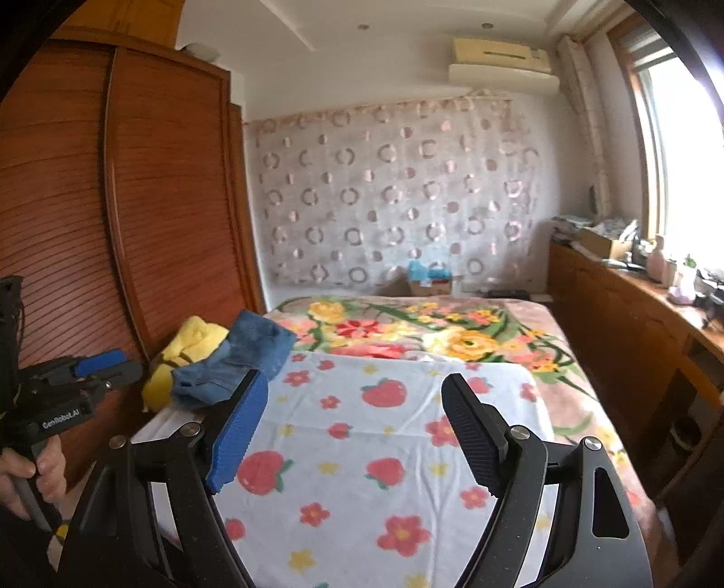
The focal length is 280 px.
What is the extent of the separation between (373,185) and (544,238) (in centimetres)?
141.4

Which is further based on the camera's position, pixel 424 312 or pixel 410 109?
pixel 410 109

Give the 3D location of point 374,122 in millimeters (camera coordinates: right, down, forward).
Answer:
(150, -1327, 1780)

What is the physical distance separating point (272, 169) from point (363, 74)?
109.1 cm

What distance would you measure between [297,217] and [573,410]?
7.193 ft

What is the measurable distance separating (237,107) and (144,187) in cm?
169.4

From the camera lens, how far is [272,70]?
5.722 ft

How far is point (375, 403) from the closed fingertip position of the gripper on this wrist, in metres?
0.351

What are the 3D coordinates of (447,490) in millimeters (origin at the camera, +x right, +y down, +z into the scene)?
(116, 238, 274)

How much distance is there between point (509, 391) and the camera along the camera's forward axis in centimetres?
42.0

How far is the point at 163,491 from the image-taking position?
0.834 feet

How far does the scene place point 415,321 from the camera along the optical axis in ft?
4.301

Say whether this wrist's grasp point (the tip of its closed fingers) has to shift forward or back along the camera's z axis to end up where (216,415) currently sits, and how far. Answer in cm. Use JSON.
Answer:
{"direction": "back", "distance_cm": 4.3}

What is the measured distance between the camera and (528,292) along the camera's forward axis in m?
1.937

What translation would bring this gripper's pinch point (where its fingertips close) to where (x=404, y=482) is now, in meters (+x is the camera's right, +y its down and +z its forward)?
(0.063, 0.197, 0.167)

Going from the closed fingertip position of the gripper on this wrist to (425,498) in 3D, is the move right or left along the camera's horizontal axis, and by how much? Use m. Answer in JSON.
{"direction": "right", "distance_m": 0.086}

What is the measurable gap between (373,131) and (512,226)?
4.138ft

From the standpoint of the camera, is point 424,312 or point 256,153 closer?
point 424,312

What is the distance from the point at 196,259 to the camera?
1.048 metres

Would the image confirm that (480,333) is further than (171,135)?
Yes

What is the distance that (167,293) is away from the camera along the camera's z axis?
889mm

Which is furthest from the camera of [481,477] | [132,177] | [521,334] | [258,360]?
[521,334]

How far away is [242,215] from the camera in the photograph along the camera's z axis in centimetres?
136.3

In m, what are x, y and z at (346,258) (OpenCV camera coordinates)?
(-0.064, -0.332, 2.233)

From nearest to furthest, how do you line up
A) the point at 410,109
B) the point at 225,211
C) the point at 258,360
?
the point at 258,360 < the point at 225,211 < the point at 410,109

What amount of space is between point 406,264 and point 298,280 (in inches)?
36.68

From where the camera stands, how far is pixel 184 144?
879 mm
